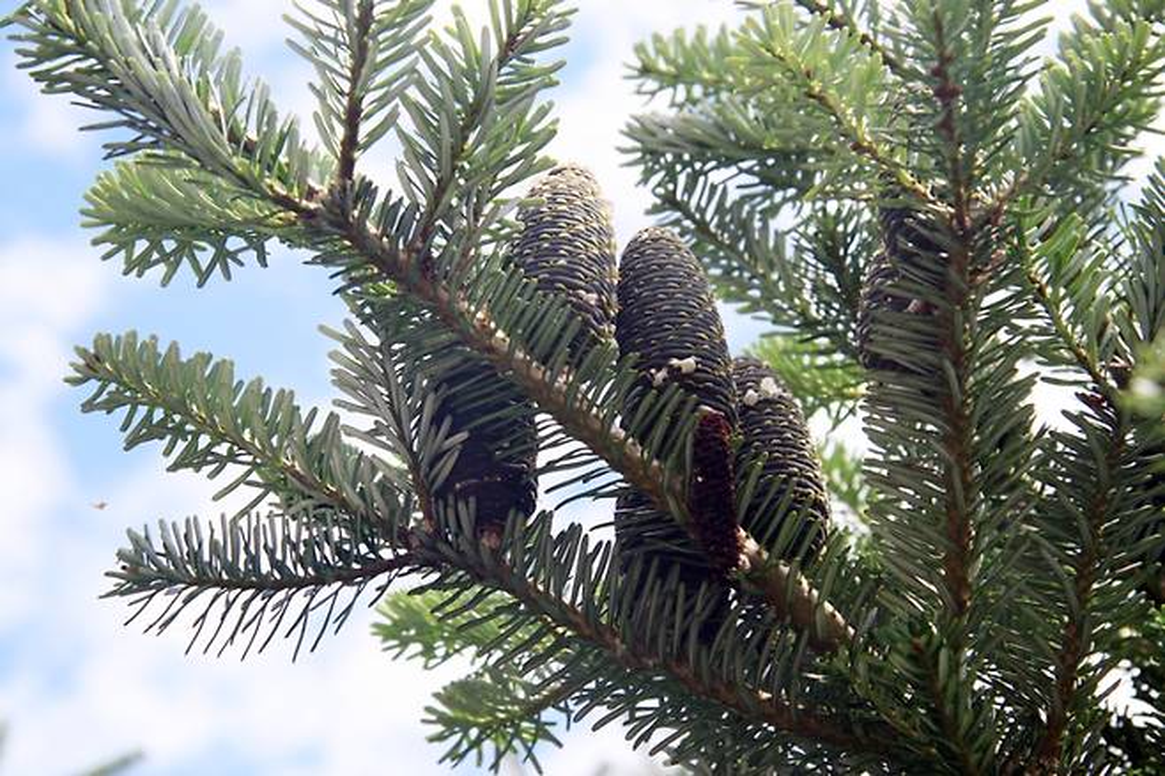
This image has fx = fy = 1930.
- Not the length, the width: how wide is the upright cone at <703, 374>?
- Approximately 0.039m
- How much length does the upright cone at <703, 374> have?
- Approximately 0.146m
- distance from camera to the fir tree branch at <595, 433>?
- Approximately 0.668m
